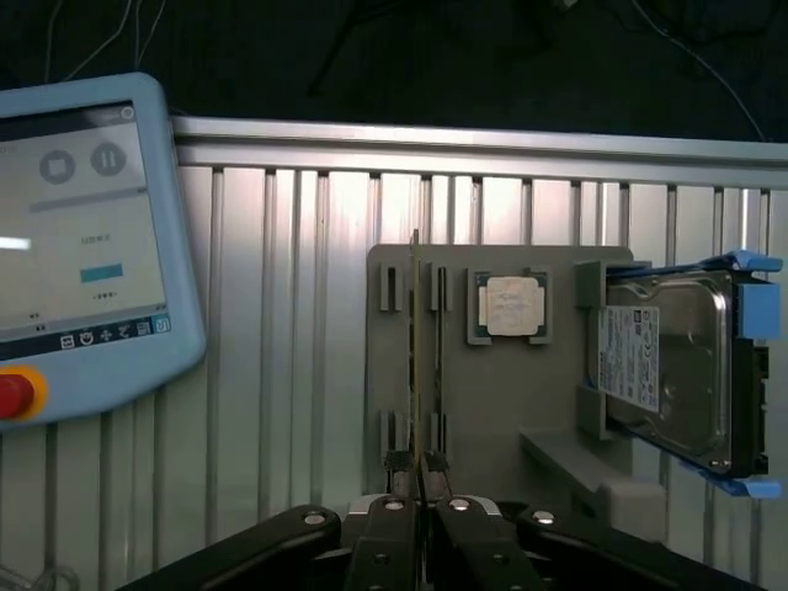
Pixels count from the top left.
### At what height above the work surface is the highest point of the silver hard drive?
15.7 cm.

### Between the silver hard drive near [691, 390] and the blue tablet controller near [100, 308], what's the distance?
36.7 cm.

